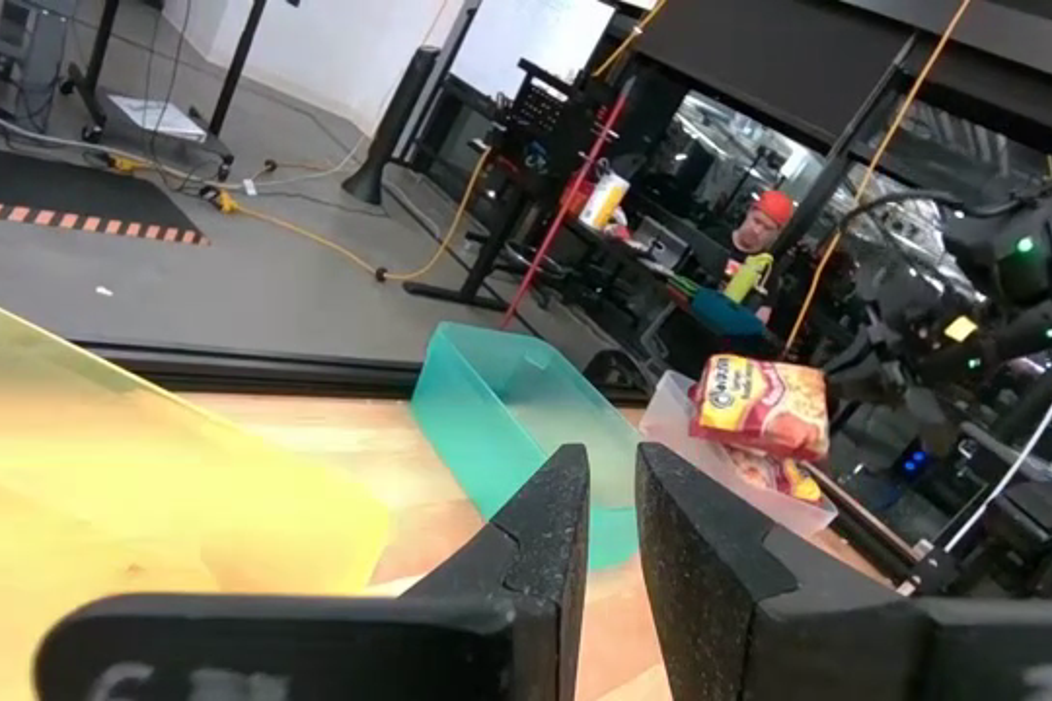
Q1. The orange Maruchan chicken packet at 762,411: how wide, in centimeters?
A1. 11.1 centimeters

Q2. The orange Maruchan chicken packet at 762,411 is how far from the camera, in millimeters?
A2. 536 millimeters

